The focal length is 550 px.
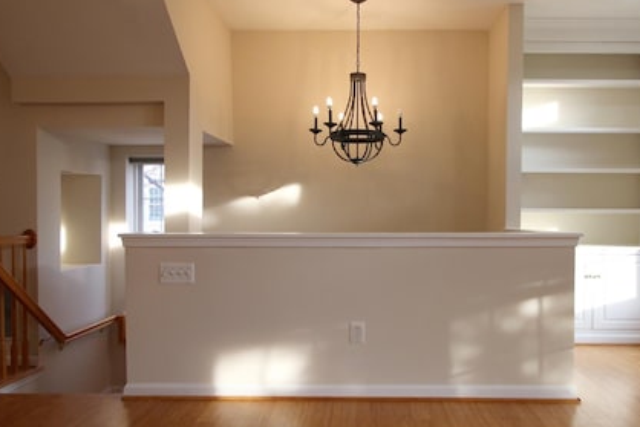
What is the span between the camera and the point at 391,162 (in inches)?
207

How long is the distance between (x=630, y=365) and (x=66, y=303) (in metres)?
4.65

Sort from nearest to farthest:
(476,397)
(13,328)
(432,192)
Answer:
(476,397)
(13,328)
(432,192)

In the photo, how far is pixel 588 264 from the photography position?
461 centimetres

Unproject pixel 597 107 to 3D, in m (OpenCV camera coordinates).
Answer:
(2.66, -1.01, 5.05)

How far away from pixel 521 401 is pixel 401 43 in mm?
3496

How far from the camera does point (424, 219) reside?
5.20 meters

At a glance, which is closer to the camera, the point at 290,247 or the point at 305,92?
the point at 290,247

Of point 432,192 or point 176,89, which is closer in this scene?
point 176,89

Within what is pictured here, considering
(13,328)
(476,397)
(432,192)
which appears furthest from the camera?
(432,192)

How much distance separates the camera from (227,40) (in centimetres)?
531

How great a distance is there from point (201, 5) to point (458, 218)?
2.89m

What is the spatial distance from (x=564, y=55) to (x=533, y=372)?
10.6 ft

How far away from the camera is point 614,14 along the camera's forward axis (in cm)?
461

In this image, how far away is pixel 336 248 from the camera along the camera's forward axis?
10.7ft

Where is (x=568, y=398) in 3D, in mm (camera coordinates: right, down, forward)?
(1498, 1115, 3117)

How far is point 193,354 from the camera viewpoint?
3.35 metres

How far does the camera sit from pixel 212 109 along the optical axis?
4739 mm

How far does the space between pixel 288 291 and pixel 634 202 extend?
3671 millimetres

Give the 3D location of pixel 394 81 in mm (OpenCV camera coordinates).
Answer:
(721, -1257, 5250)

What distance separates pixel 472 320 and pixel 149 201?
401 centimetres

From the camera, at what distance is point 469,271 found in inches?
125

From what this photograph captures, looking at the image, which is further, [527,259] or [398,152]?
[398,152]
